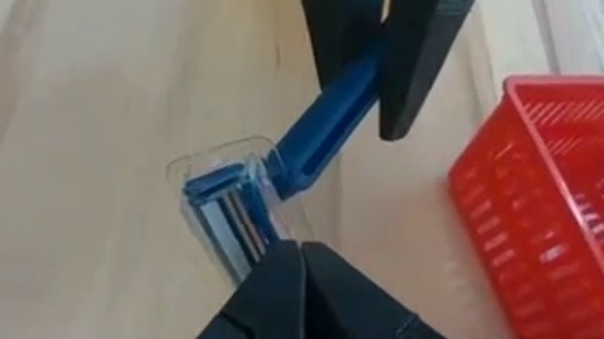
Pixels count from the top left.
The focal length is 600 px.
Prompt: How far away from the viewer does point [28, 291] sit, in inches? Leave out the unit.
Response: 6.7

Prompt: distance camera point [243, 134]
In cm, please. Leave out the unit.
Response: 23.4

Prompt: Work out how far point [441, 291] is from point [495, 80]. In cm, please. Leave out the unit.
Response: 13.7

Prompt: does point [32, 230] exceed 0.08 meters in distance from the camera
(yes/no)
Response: Yes.

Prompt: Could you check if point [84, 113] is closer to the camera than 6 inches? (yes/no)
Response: No.

